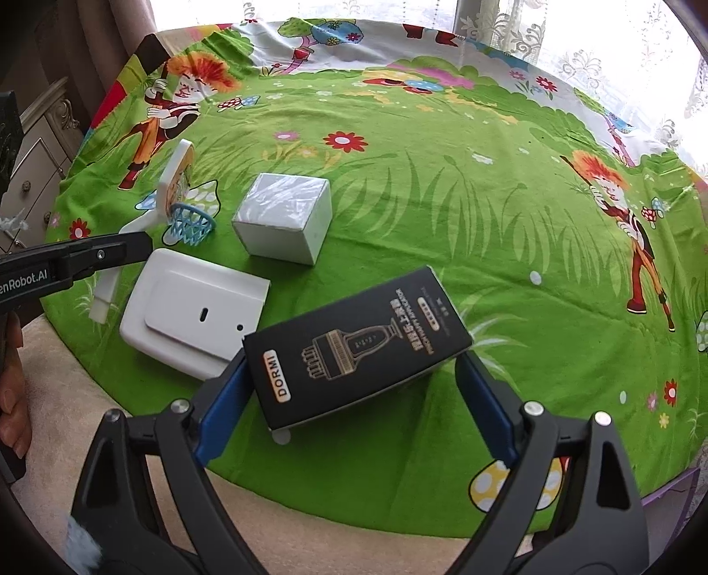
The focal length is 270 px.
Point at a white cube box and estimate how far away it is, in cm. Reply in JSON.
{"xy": [286, 217], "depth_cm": 13.1}
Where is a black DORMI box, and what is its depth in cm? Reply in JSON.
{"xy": [354, 341], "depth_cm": 9.6}
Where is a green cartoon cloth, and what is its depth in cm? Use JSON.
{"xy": [443, 199], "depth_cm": 18.5}
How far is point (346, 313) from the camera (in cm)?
10.1
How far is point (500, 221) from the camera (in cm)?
17.8
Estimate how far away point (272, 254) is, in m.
0.153
